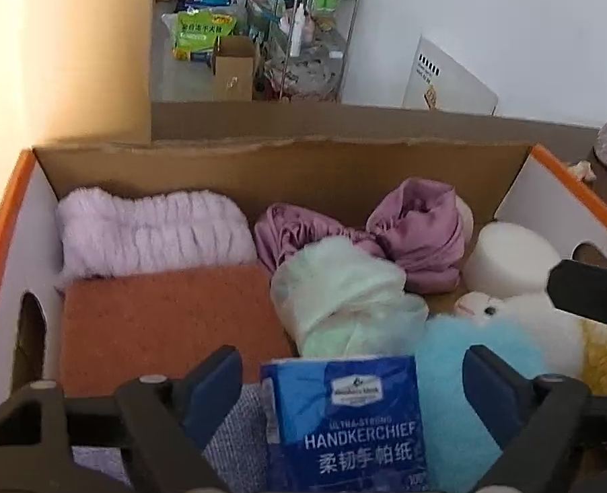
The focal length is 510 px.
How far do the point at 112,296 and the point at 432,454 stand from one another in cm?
15.2

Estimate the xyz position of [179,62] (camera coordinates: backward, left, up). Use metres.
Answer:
(-2.447, 0.662, 0.948)

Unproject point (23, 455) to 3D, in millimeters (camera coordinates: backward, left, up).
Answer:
(-64, 44, -32)

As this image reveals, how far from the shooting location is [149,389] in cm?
9.6

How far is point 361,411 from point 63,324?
5.23 inches

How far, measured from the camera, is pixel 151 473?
0.067 m

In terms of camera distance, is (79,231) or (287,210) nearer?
(79,231)

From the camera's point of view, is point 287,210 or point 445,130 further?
point 445,130

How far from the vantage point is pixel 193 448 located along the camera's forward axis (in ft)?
0.243

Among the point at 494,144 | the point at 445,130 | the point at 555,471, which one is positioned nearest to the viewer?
the point at 555,471

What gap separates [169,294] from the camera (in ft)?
0.740

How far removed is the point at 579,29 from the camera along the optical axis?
80.1cm

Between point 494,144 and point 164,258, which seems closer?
point 164,258

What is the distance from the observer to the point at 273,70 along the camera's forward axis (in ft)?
6.640

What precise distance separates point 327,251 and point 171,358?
0.078m

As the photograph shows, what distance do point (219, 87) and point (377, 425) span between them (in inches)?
75.89

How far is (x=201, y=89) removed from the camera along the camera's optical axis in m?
2.192

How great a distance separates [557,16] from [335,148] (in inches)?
33.88

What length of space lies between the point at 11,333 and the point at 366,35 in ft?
5.937

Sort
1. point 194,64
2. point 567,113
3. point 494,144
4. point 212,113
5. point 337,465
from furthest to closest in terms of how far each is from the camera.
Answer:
point 194,64 > point 567,113 > point 212,113 > point 494,144 > point 337,465

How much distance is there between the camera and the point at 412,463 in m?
0.162

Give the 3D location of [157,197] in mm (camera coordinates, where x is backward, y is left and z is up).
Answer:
(-263, 79, 26)

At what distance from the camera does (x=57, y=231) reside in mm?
243
